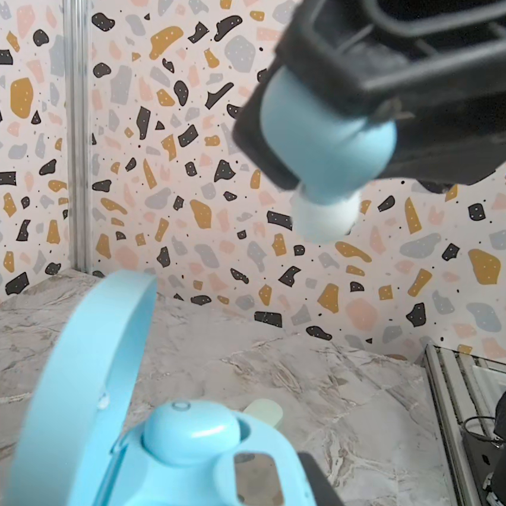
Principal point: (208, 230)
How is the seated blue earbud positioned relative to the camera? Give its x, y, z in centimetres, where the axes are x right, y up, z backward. (-0.2, -3.5, -8.3)
